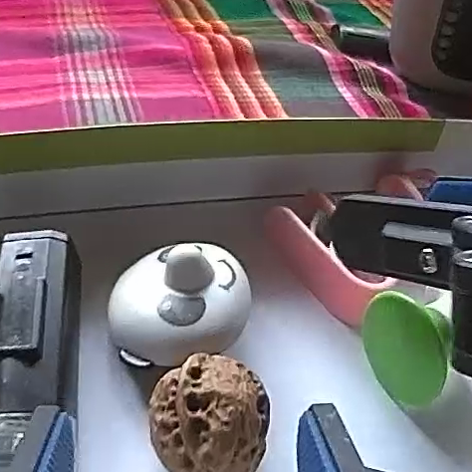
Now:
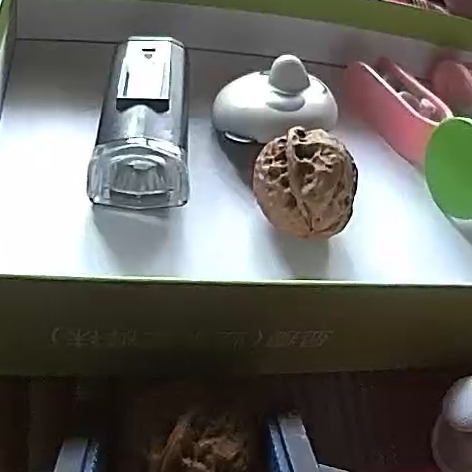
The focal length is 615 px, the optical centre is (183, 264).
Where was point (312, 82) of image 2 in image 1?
[217, 269]
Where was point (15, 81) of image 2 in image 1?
out of view
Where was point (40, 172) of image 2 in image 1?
out of view
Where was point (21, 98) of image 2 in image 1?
out of view
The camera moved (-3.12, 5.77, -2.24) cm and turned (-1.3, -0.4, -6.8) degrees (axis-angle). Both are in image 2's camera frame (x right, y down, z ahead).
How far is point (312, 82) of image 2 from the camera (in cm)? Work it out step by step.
Match in image 1: (217, 269)
Lens distortion: too large to triangulate
Estimated depth ≈ 18.9 cm
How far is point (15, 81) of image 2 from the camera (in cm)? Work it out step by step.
Match in image 1: out of view, so can't triangulate
Estimated depth ≈ 20.0 cm
